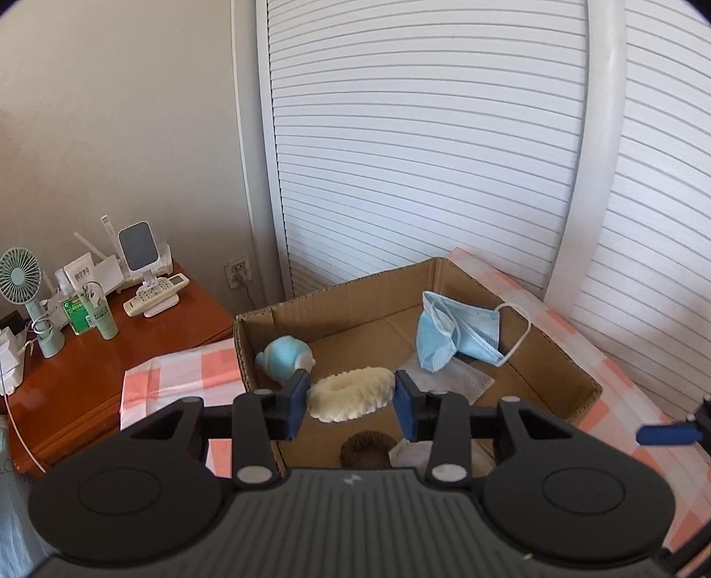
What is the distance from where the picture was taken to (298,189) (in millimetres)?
813

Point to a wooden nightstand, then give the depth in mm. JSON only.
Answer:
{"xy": [111, 365], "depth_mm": 421}

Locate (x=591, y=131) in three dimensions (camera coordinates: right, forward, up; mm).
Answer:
(292, 284, 202)

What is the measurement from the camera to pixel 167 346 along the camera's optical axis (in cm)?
46.1

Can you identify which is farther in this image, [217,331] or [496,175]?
[217,331]

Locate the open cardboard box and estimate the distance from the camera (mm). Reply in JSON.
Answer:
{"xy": [347, 285], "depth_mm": 354}

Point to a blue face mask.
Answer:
(458, 338)

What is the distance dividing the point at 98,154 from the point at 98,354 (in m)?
0.446

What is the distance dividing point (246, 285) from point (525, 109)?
0.897 meters

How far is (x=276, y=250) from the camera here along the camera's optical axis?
1012 mm

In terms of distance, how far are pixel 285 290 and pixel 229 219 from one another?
327 millimetres

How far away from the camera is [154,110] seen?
1.903ft

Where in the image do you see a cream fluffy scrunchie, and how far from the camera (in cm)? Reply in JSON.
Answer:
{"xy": [351, 398], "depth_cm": 13.0}

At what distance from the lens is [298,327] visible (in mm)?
351

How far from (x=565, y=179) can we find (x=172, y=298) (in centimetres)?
67.2

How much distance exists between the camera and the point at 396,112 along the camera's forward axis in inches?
20.27

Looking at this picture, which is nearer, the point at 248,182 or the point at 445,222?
the point at 445,222

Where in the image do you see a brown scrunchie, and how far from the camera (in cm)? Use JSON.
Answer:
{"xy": [369, 449], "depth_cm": 24.1}

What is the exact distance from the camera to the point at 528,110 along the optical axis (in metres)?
0.359

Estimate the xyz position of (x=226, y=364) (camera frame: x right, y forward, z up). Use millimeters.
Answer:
(-142, 356, -75)

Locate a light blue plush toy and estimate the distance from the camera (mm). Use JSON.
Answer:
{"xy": [285, 356], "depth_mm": 292}

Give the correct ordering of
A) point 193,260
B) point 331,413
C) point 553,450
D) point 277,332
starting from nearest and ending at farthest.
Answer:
1. point 553,450
2. point 331,413
3. point 277,332
4. point 193,260

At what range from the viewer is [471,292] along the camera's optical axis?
355 millimetres
